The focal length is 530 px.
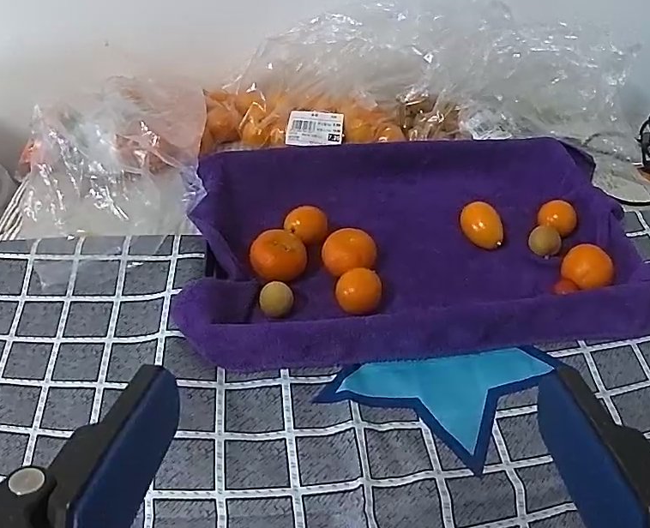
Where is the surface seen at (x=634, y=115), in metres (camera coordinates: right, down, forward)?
(0.431, -0.204, 0.624)

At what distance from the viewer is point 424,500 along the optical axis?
0.877 feet

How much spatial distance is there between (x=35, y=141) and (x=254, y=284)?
26.8 centimetres

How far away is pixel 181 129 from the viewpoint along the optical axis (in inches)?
18.17

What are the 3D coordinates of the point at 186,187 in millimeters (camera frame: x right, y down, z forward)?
(-117, -63, 430)

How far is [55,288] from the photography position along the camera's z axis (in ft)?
1.258

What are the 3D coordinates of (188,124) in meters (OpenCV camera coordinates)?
(-0.128, -0.127, 0.467)

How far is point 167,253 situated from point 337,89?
251 millimetres

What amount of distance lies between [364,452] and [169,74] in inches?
18.88

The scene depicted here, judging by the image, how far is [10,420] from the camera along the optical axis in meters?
0.298

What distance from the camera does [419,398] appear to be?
1.059 feet

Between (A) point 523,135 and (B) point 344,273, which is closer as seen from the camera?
(B) point 344,273

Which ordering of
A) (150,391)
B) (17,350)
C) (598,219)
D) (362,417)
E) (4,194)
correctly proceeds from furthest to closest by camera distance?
(4,194), (598,219), (17,350), (362,417), (150,391)

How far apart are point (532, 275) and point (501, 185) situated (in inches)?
4.78

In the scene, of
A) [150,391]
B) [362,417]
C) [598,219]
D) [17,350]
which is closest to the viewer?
[150,391]

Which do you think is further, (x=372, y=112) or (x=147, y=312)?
(x=372, y=112)

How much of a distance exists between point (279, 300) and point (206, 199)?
0.110 meters

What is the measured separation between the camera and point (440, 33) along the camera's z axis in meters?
0.508

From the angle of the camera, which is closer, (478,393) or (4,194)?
(478,393)

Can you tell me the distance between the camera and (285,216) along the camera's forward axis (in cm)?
44.5

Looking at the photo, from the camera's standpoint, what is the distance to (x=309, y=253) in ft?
1.341

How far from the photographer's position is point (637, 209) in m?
0.460

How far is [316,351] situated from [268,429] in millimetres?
58
